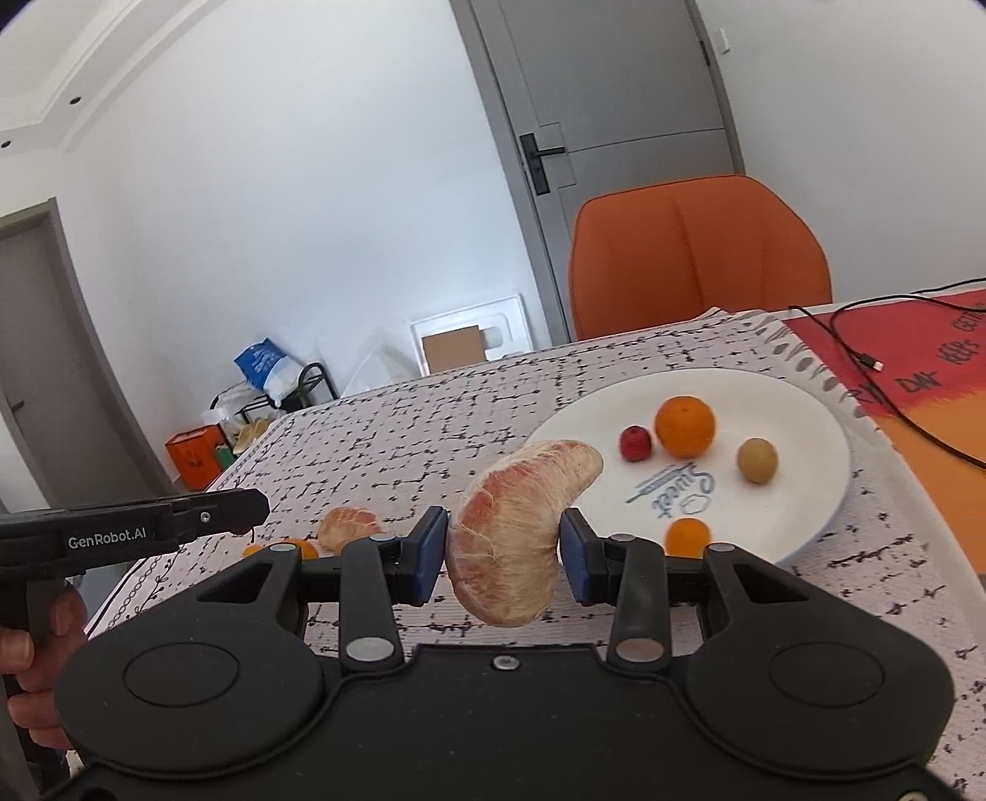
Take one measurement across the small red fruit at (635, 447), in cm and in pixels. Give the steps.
Actual span: about 2.5 cm
Edge pixels: (635, 425), (635, 463)
Span in pixels = 463 - 425 = 38 px
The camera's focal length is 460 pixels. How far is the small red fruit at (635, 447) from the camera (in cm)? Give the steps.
Distance from the camera = focal length * actual span / span in pixels = 460 * 2.5 / 38 = 30.3 cm
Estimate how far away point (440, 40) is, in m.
1.263
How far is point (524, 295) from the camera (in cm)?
169.8
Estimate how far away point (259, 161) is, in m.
1.534
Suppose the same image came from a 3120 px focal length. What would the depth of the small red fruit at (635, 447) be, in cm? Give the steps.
Distance from the camera = focal length * actual span / span in pixels = 3120 * 2.5 / 38 = 205.3 cm
